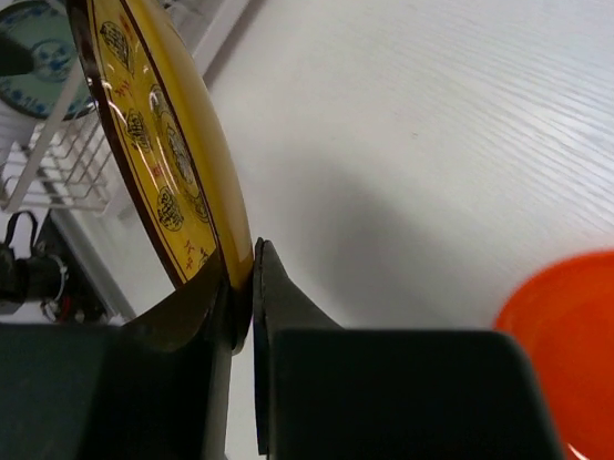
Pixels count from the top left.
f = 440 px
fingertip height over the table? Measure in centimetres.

The drop is 20.6 centimetres.

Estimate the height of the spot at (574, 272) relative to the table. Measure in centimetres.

Its height is 1.5 centimetres.

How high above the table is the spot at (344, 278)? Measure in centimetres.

Its height is 0.0 centimetres.

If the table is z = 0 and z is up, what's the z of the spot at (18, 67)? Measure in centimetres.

It's 21.5 centimetres up.

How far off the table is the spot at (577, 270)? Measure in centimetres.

Its height is 1.6 centimetres.

